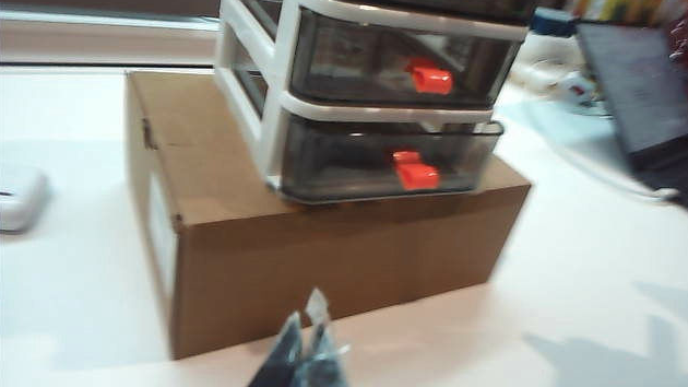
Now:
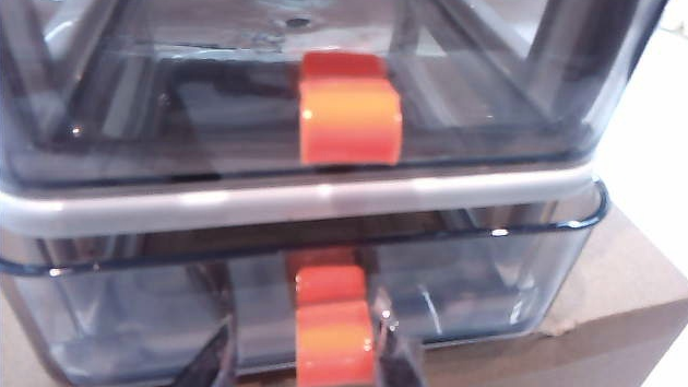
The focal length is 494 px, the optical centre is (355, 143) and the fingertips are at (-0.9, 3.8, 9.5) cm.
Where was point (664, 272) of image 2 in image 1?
[515, 175]
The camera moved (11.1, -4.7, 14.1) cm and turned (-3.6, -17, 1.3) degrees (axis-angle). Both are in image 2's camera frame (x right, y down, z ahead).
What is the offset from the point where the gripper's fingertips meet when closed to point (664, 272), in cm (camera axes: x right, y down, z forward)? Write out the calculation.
In image 1: (515, 175)
Lens distortion: small
Without the rotation = (515, 175) rotated by (3.6, 17, -1.3) degrees = (700, 140)
Parallax in y = 140 − 272 = -132 px
Pixels from centre = 140 − 143 = -3 px
Depth = (focal length × move down − pixels from centre × move ahead) ÷ parallax = (494 × (-4.7) − (-3) × 14.1) ÷ (-132) = (-2321.8 − (-42.3)) ÷ (-132) = -2279.5 ÷ (-132) = 17.3 cm
Right of the camera = (x − centre x) × depth ÷ focal length = (664 − 355) × 17.3 ÷ 494 = 10.8 cm
Down from the camera = (y − centre y) × depth ÷ focal length = (272 − 143) × 17.3 ÷ 494 = 4.5 cm
Offset = (right, down, depth) − fingertips = (10.8, 4.5, 17.3) − (-0.9, 3.8, 9.5) = (11.7, 0.7, 7.8) cm
Would the fingertips close on that exact spot? no
